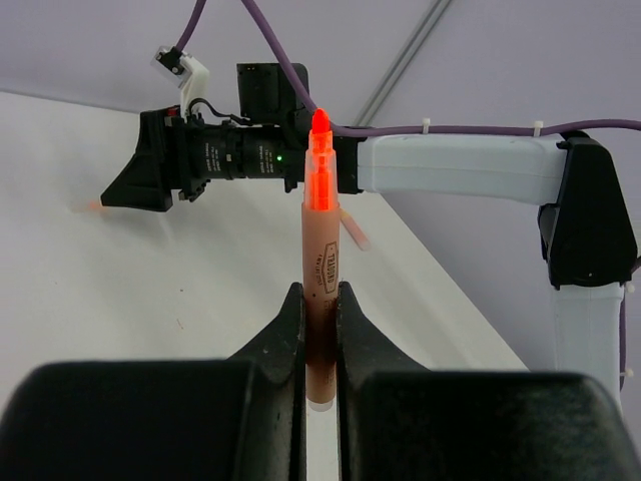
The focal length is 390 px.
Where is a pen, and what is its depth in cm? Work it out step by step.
Location: (322, 209)
Opposite edges: (302, 260), (338, 260)
Size in the image = 338 - 302 = 36 px
Real size ≈ 1.0 cm
Depth = focal length * real size / size in the image = 390 * 1.0 / 36 = 10.8 cm
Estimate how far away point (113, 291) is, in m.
0.401
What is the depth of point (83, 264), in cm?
40.4
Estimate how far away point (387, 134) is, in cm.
37.2
